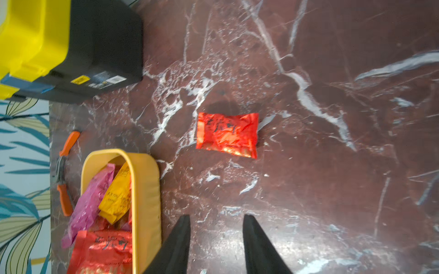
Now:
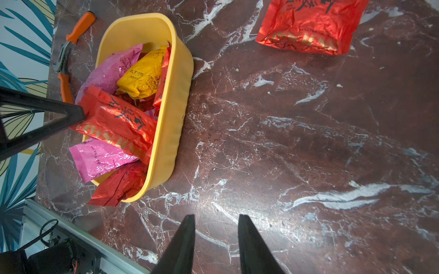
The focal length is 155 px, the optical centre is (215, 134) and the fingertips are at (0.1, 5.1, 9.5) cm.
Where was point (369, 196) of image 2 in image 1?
[316, 272]
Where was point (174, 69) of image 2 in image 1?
[138, 189]
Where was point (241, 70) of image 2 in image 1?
[194, 168]
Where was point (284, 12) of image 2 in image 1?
[207, 131]
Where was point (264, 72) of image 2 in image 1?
[211, 169]
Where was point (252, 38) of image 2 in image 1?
[195, 141]
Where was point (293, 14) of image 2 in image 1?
[213, 134]
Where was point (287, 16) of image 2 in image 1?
[209, 135]
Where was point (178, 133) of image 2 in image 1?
[158, 233]
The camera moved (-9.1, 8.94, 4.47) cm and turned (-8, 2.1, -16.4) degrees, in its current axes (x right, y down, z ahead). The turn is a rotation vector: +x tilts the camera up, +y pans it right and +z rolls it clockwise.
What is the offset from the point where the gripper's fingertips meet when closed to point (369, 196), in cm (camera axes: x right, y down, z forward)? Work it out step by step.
Match in image 1: (316, 272)
Lens distortion: small
Corrected for the turn = (316, 272) rotated by (8, -2.1, 16.4) degrees = (263, 254)
Disparity in x = 263 − 369 = -106 px
Pixels from centre = 263 − 215 = 48 px
Depth = (focal length × move right − pixels from centre × move ahead) ÷ disparity = (155 × (-9.1) − 48 × 4.47) ÷ (-106) = (-1410.5 − 214.56) ÷ (-106) = -1625.06 ÷ (-106) = 15.3 cm
Right of the camera ≈ 15.3 cm
Down from the camera ≈ 5.8 cm
From the fingertips = (right, down, depth) − fingertips = (15.3, 5.8, 15.3) − (0.1, 5.1, 9.5) = (15.2, 0.7, 5.8) cm
Between the fingers? no
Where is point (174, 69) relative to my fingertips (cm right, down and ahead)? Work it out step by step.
Match in image 1: (138, 189)
Lens distortion: small, but non-square pixels can throw off triangulation
Depth by eye ≈ 19.7 cm
Right of the camera ≈ -5.2 cm
Down from the camera ≈ -7.7 cm
From the fingertips = (right, down, depth) − fingertips = (-5.2, -7.7, 19.7) − (0.1, 5.1, 9.5) = (-5.3, -12.8, 10.2) cm
Between the fingers? no
